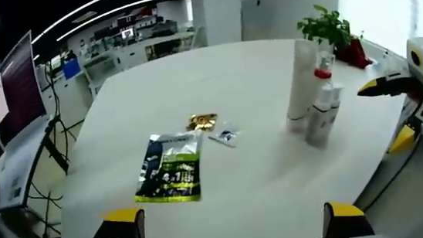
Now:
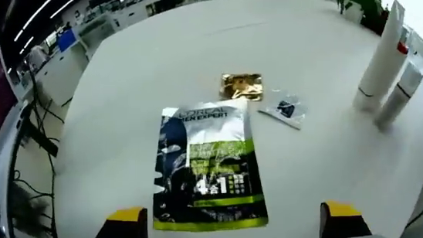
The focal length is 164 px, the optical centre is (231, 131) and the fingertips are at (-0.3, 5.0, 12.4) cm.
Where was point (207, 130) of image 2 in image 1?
[174, 148]
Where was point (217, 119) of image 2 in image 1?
[181, 142]
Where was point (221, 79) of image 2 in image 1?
[190, 117]
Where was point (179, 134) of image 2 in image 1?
[158, 150]
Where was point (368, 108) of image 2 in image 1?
[296, 129]
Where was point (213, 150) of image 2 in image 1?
[176, 159]
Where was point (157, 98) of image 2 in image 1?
[147, 127]
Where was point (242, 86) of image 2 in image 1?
[202, 122]
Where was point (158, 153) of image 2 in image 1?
[144, 161]
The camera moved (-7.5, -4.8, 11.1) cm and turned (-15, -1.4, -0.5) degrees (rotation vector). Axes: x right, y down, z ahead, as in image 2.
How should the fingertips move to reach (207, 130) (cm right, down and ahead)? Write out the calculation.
Same point in image 1: (174, 148)
Lens distortion: too large to triangulate
Estimated depth ≈ 19.9 cm
Right of the camera = (x - centre x) · depth / focal length = (207 - 231) · 19.9 / 164 = -2.9 cm
Down from the camera = (y - centre y) · depth / focal length = (130 - 131) · 19.9 / 164 = -0.1 cm
Offset = (right, down, depth) - fingertips = (-2.9, -0.1, 19.9) - (-0.3, 5.0, 12.4) = (-2.6, -5.1, 7.5) cm
Between the fingers? no
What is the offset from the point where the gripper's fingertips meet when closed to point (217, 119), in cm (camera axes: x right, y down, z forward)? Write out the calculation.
Same point in image 1: (181, 142)
Lens distortion: too large to triangulate
Estimated depth ≈ 20.9 cm
Right of the camera = (x - centre x) · depth / focal length = (217 - 231) · 20.9 / 164 = -1.8 cm
Down from the camera = (y - centre y) · depth / focal length = (119 - 131) · 20.9 / 164 = -1.5 cm
Offset = (right, down, depth) - fingertips = (-1.8, -1.5, 20.9) - (-0.3, 5.0, 12.4) = (-1.5, -6.5, 8.5) cm
Between the fingers? no
